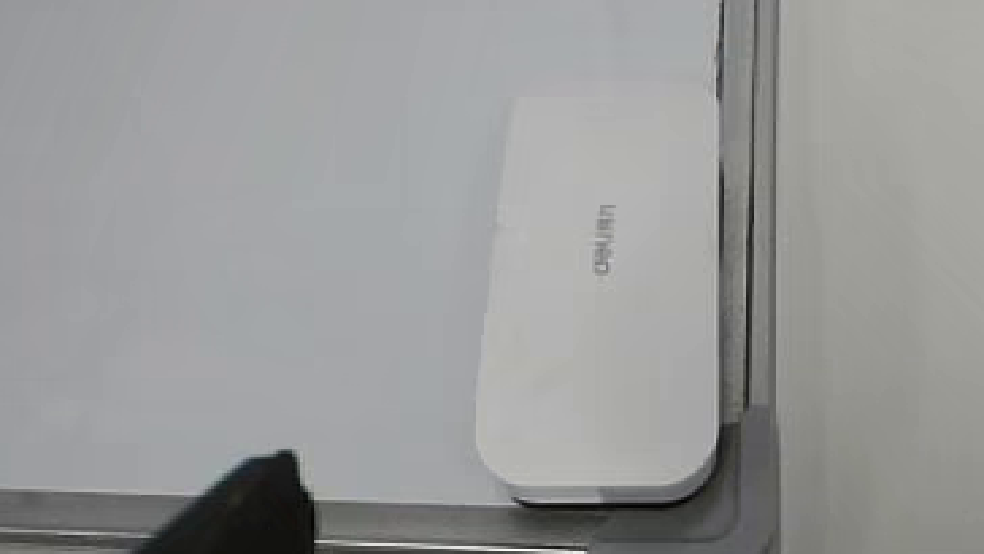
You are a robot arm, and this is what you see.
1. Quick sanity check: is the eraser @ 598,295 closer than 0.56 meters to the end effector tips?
Yes.
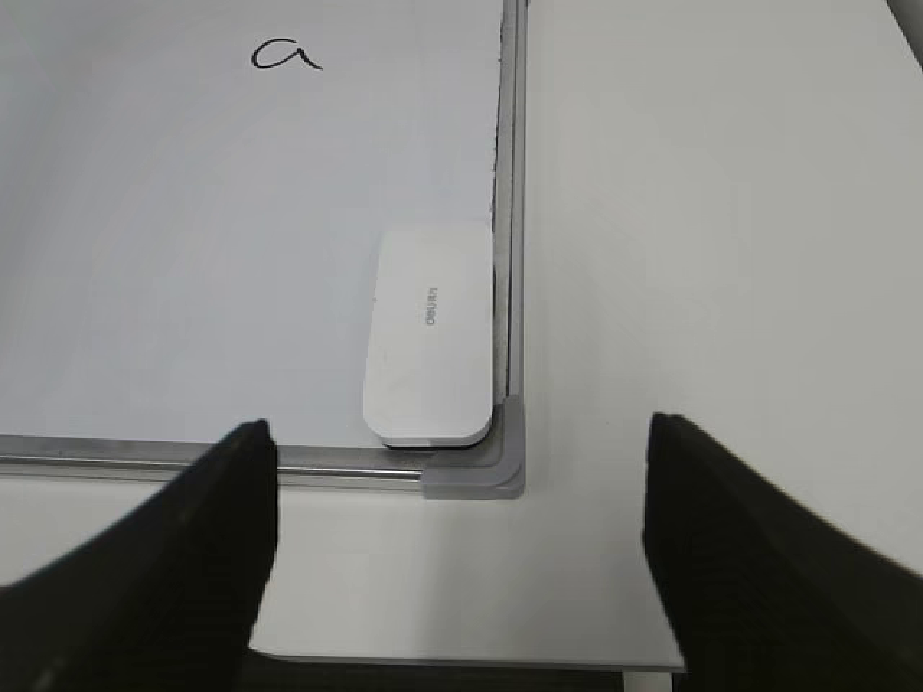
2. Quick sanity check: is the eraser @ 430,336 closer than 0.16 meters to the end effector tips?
No.
